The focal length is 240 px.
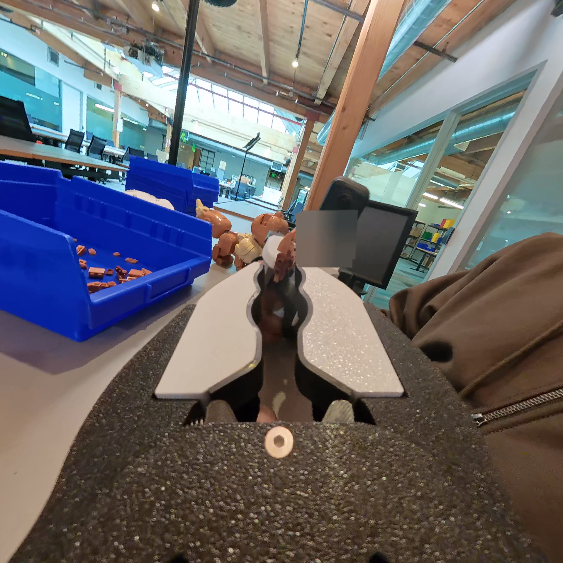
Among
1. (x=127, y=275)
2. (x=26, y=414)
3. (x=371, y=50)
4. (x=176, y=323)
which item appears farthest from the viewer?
(x=371, y=50)

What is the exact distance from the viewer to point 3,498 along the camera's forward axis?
4.51 inches

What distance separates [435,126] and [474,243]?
261.2cm

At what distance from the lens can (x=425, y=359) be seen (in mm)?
72

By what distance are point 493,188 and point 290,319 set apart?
236.2cm

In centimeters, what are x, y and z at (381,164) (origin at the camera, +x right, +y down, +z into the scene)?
(206.0, -241.0, 486.0)

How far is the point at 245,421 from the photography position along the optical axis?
0.626 ft

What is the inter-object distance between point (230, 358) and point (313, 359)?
0.025 metres

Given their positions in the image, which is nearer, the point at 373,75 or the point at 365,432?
the point at 365,432

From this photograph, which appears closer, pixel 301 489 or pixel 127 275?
pixel 301 489

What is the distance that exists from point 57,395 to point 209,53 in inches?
257.94

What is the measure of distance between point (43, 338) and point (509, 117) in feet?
13.434

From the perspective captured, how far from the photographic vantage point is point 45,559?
3.8 centimetres

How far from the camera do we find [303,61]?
4404mm

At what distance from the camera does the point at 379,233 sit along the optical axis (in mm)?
907

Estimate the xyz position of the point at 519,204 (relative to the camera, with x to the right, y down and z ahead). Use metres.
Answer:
(1.701, -0.547, 1.686)

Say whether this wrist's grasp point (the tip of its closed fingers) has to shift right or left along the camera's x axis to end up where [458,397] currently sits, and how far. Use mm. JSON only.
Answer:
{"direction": "right", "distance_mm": 47}

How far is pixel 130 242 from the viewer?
389 millimetres

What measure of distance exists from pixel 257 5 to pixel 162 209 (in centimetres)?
453.0

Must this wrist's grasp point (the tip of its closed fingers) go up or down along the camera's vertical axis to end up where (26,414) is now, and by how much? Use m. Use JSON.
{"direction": "down", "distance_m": 0.094}

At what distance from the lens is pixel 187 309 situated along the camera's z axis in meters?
0.091

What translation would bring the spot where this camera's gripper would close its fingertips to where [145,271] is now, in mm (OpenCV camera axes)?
(-202, -5, 207)

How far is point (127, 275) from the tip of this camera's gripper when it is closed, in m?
0.295

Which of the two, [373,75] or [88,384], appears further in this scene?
[373,75]

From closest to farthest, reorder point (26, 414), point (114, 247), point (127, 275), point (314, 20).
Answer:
1. point (26, 414)
2. point (127, 275)
3. point (114, 247)
4. point (314, 20)

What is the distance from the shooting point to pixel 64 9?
14.060 feet

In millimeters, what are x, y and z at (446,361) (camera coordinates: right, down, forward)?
(189, 92, 270)
